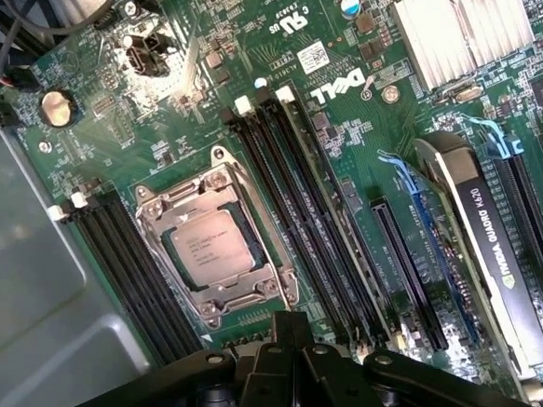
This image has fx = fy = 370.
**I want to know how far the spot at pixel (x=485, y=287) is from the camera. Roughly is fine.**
About 13 centimetres.

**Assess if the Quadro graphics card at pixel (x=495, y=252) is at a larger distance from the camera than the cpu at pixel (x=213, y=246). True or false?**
false

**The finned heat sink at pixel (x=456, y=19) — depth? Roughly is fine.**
16 centimetres or so.

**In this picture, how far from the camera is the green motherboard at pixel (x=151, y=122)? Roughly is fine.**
About 21 centimetres from the camera.

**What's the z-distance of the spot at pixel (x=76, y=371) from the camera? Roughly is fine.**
Roughly 21 centimetres from the viewpoint.

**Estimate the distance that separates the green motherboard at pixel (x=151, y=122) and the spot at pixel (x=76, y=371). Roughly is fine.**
15 centimetres or so.

